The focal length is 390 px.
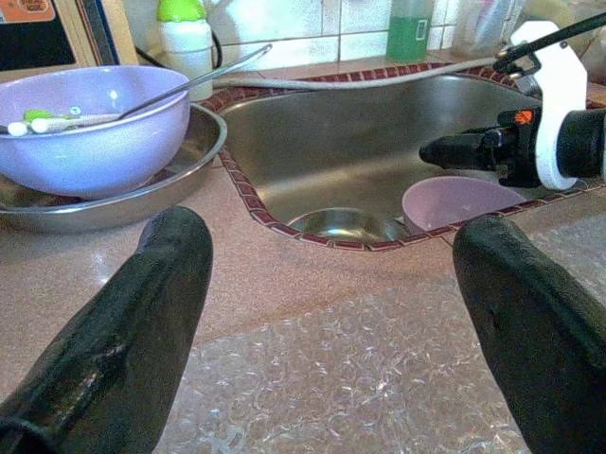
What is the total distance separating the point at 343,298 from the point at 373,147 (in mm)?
422

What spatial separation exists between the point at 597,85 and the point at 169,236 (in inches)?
23.69

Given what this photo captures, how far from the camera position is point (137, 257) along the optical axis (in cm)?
7.6

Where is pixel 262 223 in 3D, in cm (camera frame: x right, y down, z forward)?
(-2.8, -0.2, 24.9)

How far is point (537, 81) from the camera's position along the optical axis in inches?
10.67

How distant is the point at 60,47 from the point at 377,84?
0.37m

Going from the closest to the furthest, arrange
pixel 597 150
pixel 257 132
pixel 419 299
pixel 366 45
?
pixel 419 299
pixel 597 150
pixel 257 132
pixel 366 45

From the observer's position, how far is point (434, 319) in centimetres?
18.5

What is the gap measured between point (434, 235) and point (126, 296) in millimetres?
206

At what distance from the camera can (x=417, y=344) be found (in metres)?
0.17

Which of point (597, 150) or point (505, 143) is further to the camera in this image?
point (505, 143)

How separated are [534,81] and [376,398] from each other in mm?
253

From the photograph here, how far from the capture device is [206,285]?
3.86 inches

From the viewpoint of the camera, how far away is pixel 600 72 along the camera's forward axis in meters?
0.51

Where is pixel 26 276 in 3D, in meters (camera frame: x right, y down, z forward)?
(-0.156, 0.028, 0.212)

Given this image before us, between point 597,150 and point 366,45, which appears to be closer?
point 597,150

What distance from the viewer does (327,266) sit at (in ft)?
0.71

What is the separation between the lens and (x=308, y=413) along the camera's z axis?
0.486ft

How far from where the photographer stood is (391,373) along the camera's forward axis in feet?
0.53

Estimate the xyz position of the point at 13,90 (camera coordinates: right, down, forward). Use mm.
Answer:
(-212, -100, 275)

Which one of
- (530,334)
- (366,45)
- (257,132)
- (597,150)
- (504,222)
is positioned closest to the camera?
(530,334)

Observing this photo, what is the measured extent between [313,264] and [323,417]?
0.09 meters

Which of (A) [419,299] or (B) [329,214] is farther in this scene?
(B) [329,214]
